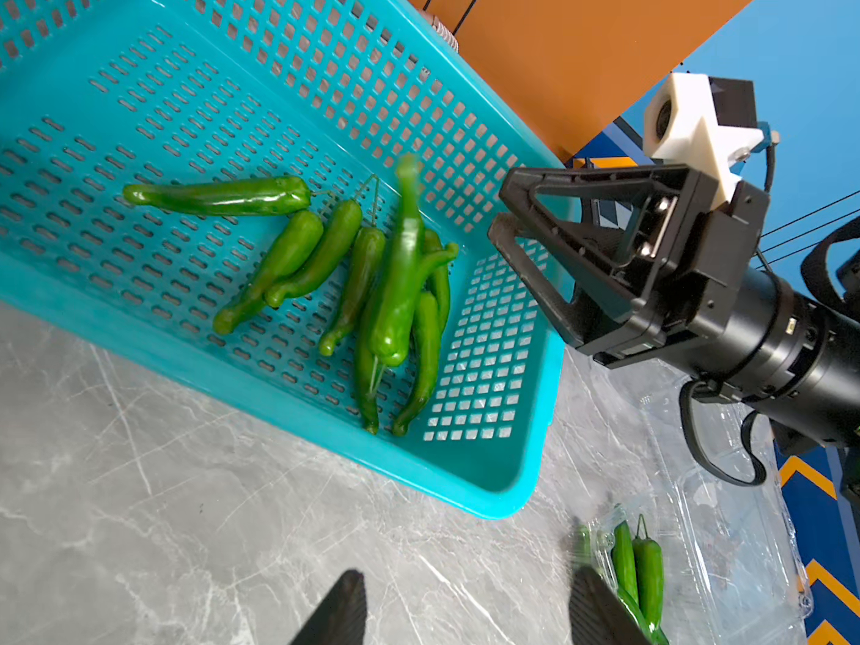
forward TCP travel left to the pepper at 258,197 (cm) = 21
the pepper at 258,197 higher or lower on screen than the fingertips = higher
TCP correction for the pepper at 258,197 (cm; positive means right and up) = [-14, 6]
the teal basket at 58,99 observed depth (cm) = 23
